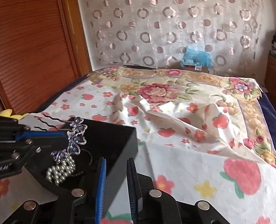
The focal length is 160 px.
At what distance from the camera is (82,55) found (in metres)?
2.049

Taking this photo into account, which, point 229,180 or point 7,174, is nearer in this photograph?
point 7,174

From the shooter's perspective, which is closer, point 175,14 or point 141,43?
point 175,14

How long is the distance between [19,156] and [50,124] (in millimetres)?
285

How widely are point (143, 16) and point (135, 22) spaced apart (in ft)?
0.424

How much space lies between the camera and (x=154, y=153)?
0.259m

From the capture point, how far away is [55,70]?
1.053 m

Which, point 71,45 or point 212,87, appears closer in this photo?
point 212,87

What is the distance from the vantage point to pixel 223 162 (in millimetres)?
225

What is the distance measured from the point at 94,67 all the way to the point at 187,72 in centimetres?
156.7

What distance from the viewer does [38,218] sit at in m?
0.051

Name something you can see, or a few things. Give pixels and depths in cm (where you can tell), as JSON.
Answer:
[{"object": "comb", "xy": [76, 136], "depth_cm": 17.6}, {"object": "pearls", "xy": [62, 171], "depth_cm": 20.9}, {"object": "box", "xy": [122, 146]}]

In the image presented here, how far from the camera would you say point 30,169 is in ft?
0.588

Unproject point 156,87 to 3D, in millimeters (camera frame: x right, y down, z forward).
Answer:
(133, -168, 1093)

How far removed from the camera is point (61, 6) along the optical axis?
0.948 metres

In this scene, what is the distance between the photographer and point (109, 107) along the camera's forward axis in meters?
0.918

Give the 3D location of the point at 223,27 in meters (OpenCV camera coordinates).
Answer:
(1.032, -0.996, 1.433)

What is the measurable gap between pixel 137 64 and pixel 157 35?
0.508 meters
